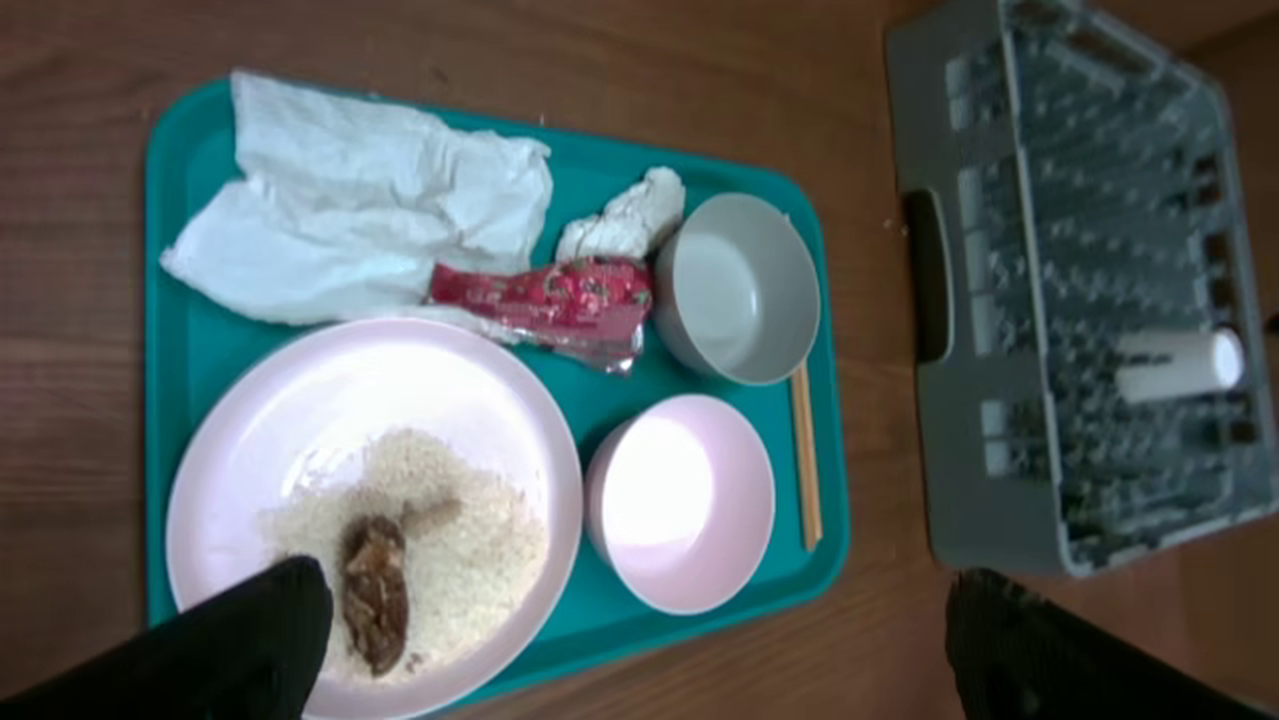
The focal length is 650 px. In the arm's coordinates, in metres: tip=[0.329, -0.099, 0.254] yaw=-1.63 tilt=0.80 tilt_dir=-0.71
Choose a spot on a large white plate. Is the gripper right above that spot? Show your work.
Large white plate: at (374, 377)
Where the gripper would land: (359, 496)
Offset right in the image ≈ 0.003 m
Offset up in the image ≈ 0.057 m
Image right, in the arm's axes = (cos(yaw), sin(yaw)) = (cos(-1.63), sin(-1.63)) = (-0.059, -0.998)
Image up, in the arm's axes = (-sin(yaw), cos(yaw)) = (0.998, -0.059)
Move = offset right · image right + offset up · image up = 0.003 · (-0.059, -0.998) + 0.057 · (0.998, -0.059) = (0.057, -0.006) m
New position = tip + move = (0.329, -0.099) + (0.057, -0.006) = (0.386, -0.105) m
Length of the move = √(0.057² + (-0.006)²) = 0.057 m
Lined up (within 0.02 m)? 0.057 ≥ 0.02, so no
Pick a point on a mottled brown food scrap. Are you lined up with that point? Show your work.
Mottled brown food scrap: at (374, 593)
Where the gripper would land: (359, 496)
Offset right in the image ≈ 0.006 m
Offset up in the image ≈ -0.042 m
Image right, in the arm's axes = (cos(yaw), sin(yaw)) = (cos(-1.63), sin(-1.63)) = (-0.059, -0.998)
Image up, in the arm's axes = (-sin(yaw), cos(yaw)) = (0.998, -0.059)
Move = offset right · image right + offset up · image up = 0.006 · (-0.059, -0.998) + (-0.042) · (0.998, -0.059) = (-0.042, -0.004) m
New position = tip + move = (0.329, -0.099) + (-0.042, -0.004) = (0.287, -0.103) m
Length of the move = √((-0.042)² + (-0.004)²) = 0.042 m
Lined up (within 0.02 m)? 0.042 ≥ 0.02, so no
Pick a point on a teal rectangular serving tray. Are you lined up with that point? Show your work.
Teal rectangular serving tray: at (206, 343)
Where the gripper would land: (359, 496)
Offset right in the image ≈ -0.067 m
Offset up in the image ≈ 0.068 m
Image right, in the arm's axes = (cos(yaw), sin(yaw)) = (cos(-1.63), sin(-1.63)) = (-0.059, -0.998)
Image up, in the arm's axes = (-sin(yaw), cos(yaw)) = (0.998, -0.059)
Move = offset right · image right + offset up · image up = -0.067 · (-0.059, -0.998) + 0.068 · (0.998, -0.059) = (0.072, 0.063) m
New position = tip + move = (0.329, -0.099) + (0.072, 0.063) = (0.401, -0.036) m
Length of the move = √(0.072² + 0.063²) = 0.096 m
Lined up (within 0.02 m)? 0.096 ≥ 0.02, so no
